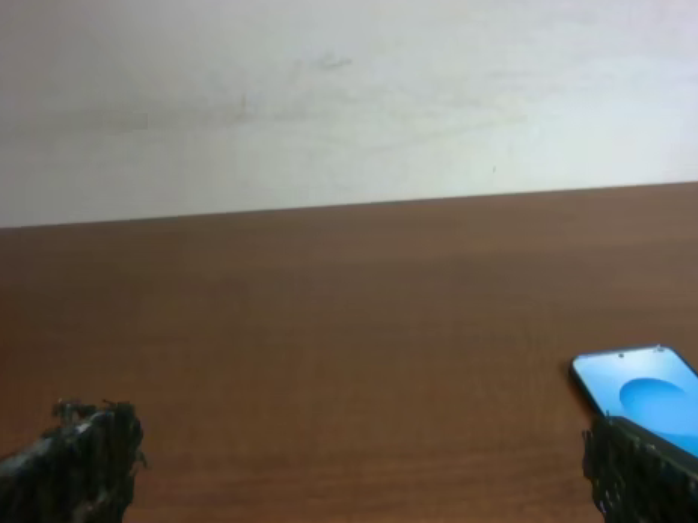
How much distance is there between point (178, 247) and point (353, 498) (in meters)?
0.39

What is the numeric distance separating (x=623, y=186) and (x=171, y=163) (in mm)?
564

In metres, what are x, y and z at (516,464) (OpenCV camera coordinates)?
(0.097, 0.118, 0.277)

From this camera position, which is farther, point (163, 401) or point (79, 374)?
point (79, 374)

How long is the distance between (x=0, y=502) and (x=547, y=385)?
0.32m

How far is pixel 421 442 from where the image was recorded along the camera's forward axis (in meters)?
0.30

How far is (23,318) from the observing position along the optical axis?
0.47 metres

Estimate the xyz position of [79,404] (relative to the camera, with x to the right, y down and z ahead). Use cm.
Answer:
(-19.6, 10.4, 36.2)

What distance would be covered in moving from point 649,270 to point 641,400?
0.18 meters

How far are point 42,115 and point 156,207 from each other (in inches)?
6.32

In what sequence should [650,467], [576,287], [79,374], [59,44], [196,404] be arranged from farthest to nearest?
[59,44]
[576,287]
[79,374]
[196,404]
[650,467]

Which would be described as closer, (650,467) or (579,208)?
(650,467)

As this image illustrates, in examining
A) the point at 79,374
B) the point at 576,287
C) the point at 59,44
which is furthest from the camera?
the point at 59,44

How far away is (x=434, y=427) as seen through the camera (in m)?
0.31

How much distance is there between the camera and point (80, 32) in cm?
54.4

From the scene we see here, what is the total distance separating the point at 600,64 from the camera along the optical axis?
20.82 inches

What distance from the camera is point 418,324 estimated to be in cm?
40.1

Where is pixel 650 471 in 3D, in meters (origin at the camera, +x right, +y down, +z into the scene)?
(0.048, 0.034, 0.075)

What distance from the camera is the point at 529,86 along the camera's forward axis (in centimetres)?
54.5

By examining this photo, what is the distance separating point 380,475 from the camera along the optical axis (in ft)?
0.92

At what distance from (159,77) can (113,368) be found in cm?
33.9

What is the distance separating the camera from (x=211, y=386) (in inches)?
14.27

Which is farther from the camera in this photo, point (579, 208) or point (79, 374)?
point (579, 208)
